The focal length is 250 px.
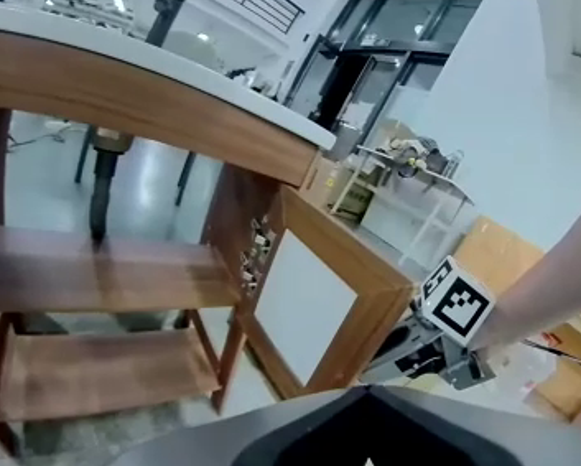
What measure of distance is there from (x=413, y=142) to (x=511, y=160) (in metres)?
0.91

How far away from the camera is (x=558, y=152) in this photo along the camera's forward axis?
1.28 meters

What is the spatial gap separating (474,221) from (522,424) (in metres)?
2.30

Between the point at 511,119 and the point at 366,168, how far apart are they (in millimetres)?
1511

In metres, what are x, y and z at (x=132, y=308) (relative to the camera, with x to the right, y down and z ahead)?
(-0.254, 0.110, 0.373)

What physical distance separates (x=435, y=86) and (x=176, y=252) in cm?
306.4

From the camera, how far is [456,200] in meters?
1.72

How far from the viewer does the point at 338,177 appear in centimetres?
242.5

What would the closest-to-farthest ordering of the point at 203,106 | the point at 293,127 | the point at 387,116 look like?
the point at 203,106 < the point at 293,127 < the point at 387,116

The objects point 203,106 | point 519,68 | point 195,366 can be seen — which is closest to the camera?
point 203,106

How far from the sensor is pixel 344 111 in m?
3.76

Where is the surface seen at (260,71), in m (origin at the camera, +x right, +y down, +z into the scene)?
(-0.764, -3.399, 5.052)

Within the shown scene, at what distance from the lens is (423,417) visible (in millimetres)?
60

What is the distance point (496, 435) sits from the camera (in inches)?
1.55

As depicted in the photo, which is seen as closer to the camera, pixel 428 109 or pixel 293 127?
pixel 293 127

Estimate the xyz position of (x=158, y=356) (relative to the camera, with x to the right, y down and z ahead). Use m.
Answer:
(-0.366, 0.311, 0.613)

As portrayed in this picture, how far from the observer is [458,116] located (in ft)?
6.78

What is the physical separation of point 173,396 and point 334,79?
472.7 centimetres

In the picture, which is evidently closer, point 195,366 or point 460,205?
point 195,366

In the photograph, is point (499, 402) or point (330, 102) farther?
point (330, 102)

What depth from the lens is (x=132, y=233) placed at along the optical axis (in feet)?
3.09

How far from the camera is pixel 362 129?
11.039 feet

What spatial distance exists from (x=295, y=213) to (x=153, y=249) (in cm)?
35.9
